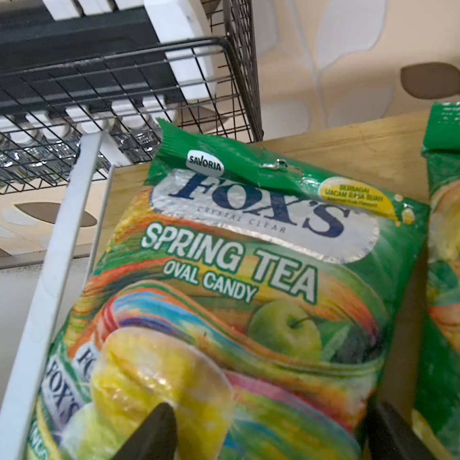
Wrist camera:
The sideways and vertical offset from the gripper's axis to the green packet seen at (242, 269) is 0.4 inches to the left and 1.2 inches up.
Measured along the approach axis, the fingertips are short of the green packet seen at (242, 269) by 1.2 inches.
